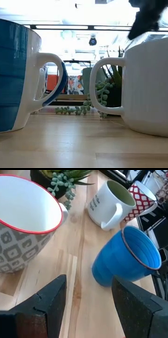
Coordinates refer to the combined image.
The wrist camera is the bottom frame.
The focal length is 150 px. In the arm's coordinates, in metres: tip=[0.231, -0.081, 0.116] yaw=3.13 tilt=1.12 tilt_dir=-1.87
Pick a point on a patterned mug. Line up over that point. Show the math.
Patterned mug: pixel (16, 228)
Spot straight below the gripper: (35, 325)
Offset right in the image ~ -0.060 m
Offset up in the image ~ 0.047 m
Image right, in the arm's axes = (cos(yaw), sin(yaw)) = (cos(3.13), sin(3.13)) = (-1.000, 0.012)
Image up, in the arm's axes = (-sin(yaw), cos(yaw)) = (-0.012, -1.000)
Move = offset right * image right + offset up * image up = -0.060 * (-1.000, 0.012) + 0.047 * (-0.012, -1.000) = (0.059, -0.048) m
New position = tip + move = (0.231, -0.081) + (0.059, -0.048) = (0.290, -0.129) m
Distance to move = sqrt(0.059**2 + (-0.048)**2) = 0.076 m
Lined up to begin with (within 0.02 m)? 0.076 >= 0.02, so no
